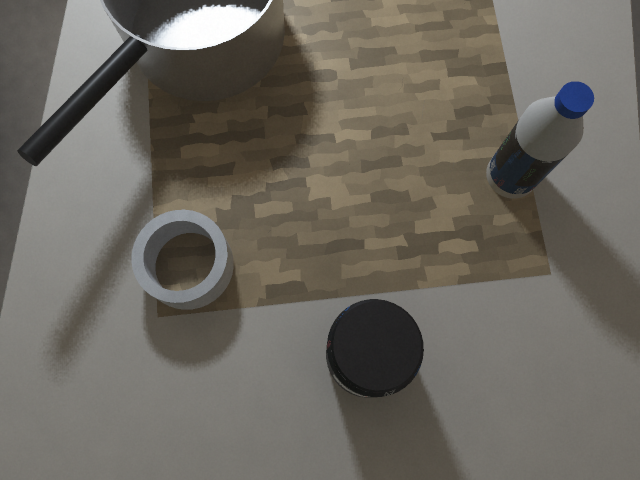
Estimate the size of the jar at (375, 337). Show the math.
Real span ≈ 8.5 cm
Endpoints: (375, 299), (375, 396)
Apparent span = 396 - 299 = 97 px
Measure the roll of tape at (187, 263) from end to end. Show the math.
Real span ≈ 10.9 cm
Endpoints: (147, 223), (219, 295)
Apparent span = √((219 - 147)² + (295 - 223)²) = 102 px
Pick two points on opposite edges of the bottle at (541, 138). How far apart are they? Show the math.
Real span ≈ 5.8 cm
Endpoints: (520, 117), (562, 159)
Apparent span = √((562 - 520)² + (159 - 117)²) = 59 px
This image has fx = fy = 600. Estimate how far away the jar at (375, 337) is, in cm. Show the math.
Distance = focal length · real span / apparent span = 600 · 8.5 / 97 = 52.6 cm
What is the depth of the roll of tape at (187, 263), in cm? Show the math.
Distance = focal length · real span / apparent span = 600 · 10.9 / 102 = 64.1 cm
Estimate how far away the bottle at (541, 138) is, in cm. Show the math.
Distance = focal length · real span / apparent span = 600 · 5.8 / 59 = 59.0 cm
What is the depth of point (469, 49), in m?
0.752
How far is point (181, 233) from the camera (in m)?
0.688
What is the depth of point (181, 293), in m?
0.624
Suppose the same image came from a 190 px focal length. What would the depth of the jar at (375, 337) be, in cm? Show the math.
Distance = focal length · real span / apparent span = 190 · 8.5 / 97 = 16.6 cm
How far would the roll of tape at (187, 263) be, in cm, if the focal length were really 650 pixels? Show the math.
Distance = focal length · real span / apparent span = 650 · 10.9 / 102 = 69.5 cm
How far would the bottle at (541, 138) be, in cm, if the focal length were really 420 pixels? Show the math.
Distance = focal length · real span / apparent span = 420 · 5.8 / 59 = 41.3 cm
